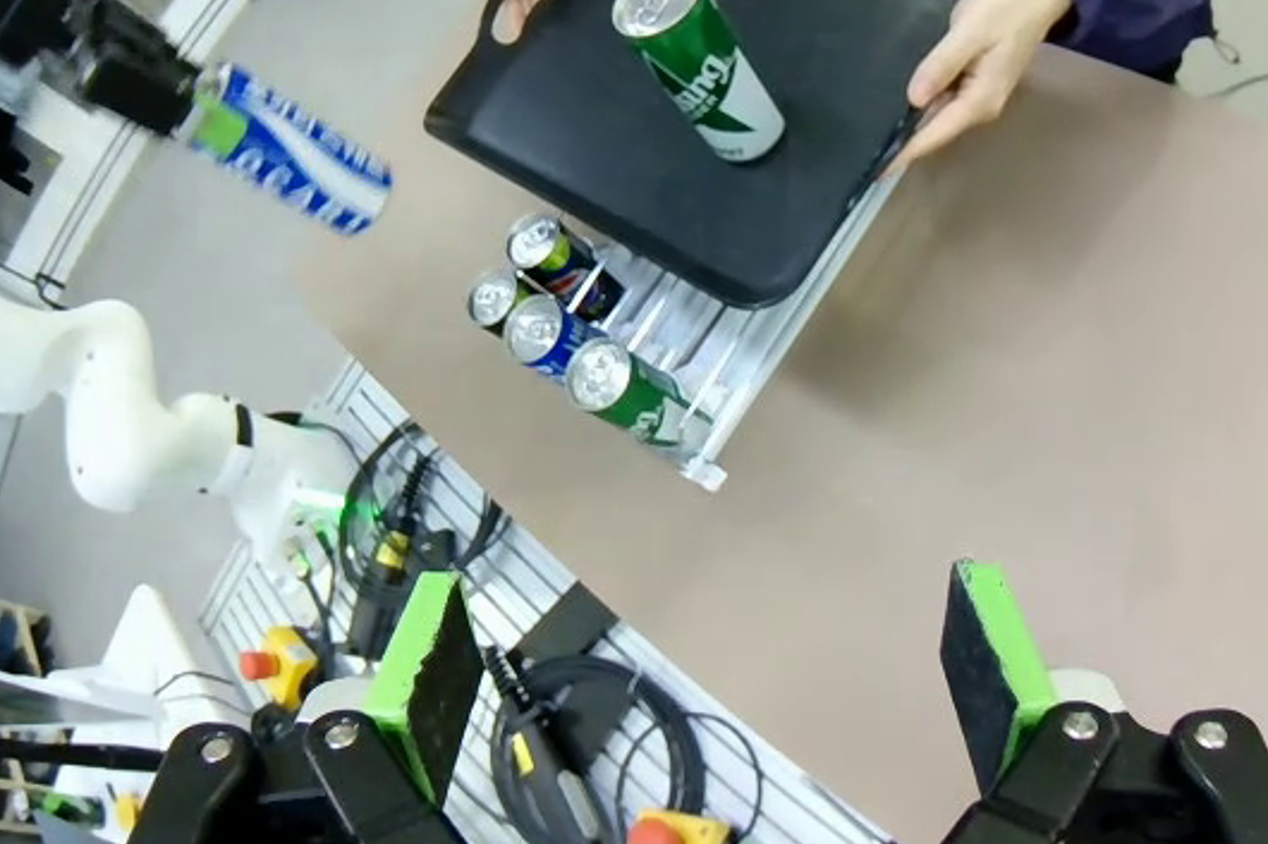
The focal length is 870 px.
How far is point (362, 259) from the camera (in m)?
0.97
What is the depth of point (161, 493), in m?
0.77
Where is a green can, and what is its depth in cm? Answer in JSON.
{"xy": [666, 10], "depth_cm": 44.9}
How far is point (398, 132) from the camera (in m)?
1.04
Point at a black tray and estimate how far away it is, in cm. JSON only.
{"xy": [836, 3], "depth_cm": 57.7}
